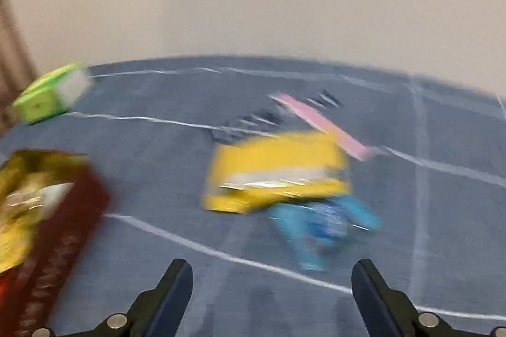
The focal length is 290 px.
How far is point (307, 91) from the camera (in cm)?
31.5
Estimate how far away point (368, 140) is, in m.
0.248
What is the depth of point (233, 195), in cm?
21.1
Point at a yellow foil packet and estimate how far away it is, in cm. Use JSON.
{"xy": [255, 172], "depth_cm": 21.0}
